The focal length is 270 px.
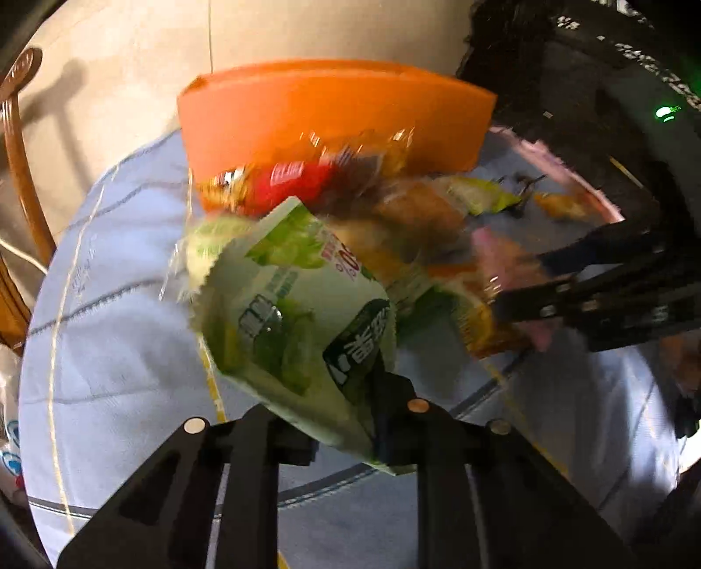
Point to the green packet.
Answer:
[298,315]

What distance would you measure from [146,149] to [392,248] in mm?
441

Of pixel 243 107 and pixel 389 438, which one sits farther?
pixel 243 107

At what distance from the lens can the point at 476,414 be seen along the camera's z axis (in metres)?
0.130

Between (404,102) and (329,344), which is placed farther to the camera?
(404,102)

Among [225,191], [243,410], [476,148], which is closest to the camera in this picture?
[243,410]

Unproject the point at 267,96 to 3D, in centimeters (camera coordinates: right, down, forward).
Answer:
(-5.7, -13.9, 15.3)

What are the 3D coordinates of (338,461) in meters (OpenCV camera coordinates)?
(-0.004, 0.084, 0.114)

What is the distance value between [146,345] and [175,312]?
3.2 cm

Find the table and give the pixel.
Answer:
[114, 359]

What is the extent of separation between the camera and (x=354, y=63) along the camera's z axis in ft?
1.014

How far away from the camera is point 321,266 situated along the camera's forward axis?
84 mm

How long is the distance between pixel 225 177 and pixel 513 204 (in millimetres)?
279

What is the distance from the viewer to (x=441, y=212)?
195mm

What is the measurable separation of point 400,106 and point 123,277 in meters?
0.280

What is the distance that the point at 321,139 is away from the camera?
0.651ft

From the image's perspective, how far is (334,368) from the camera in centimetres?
7.8

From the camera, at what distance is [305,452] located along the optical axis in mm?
66

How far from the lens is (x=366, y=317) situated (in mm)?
91
